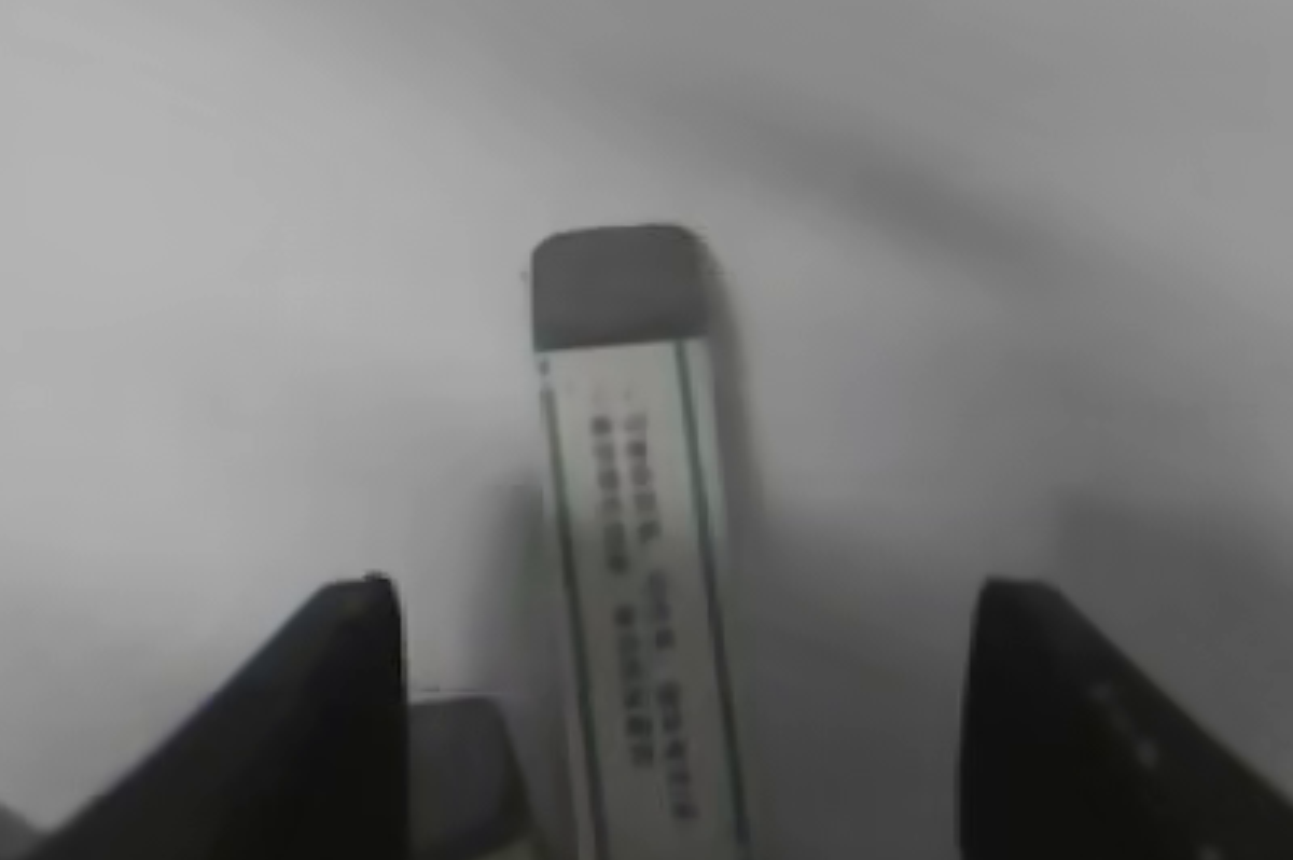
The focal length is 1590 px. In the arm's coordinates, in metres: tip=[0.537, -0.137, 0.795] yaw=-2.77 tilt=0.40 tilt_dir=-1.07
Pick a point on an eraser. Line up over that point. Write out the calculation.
Eraser: pixel (648, 602)
Going straight down, the gripper lands at: (686, 633)
Error right in the picture ≈ -0.003 m
Error up in the picture ≈ 0.002 m
Picture right, in the arm's axes = (cos(yaw), sin(yaw)) = (cos(-2.77), sin(-2.77)) = (-0.932, -0.363)
Picture up, in the arm's axes = (-sin(yaw), cos(yaw)) = (0.363, -0.932)
Move = error right × picture right + error up × picture up = -0.003 × (-0.932, -0.363) + 0.002 × (0.363, -0.932) = (0.004, -0.001) m
New position = tip + move = (0.537, -0.137) + (0.004, -0.001) = (0.541, -0.138) m
Distance to move = √(0.004² + (-0.001)²) = 0.004 m
Lined up already (within 0.02 m)? 0.004 < 0.02, so yes
